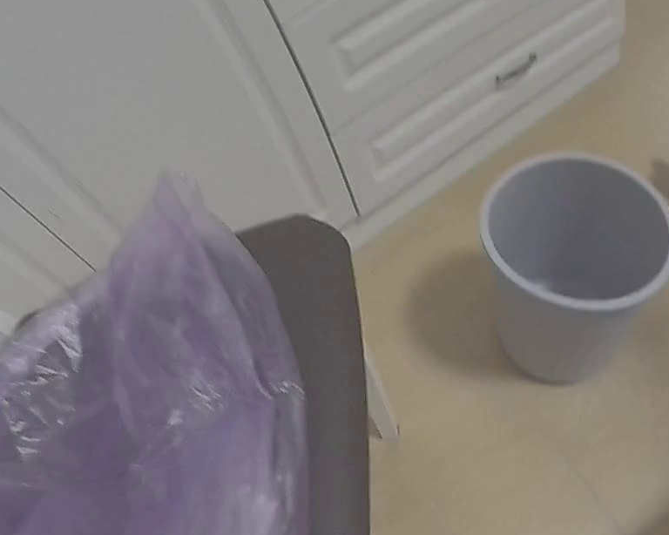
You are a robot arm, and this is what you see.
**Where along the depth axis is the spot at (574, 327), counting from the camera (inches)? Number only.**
20.1

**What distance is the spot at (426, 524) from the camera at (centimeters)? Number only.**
57.7

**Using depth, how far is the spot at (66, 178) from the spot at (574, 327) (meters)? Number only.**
0.621

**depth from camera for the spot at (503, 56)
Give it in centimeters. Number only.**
82.7

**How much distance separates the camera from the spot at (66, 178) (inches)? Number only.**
20.0

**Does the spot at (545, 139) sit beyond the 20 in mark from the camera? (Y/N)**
Y.

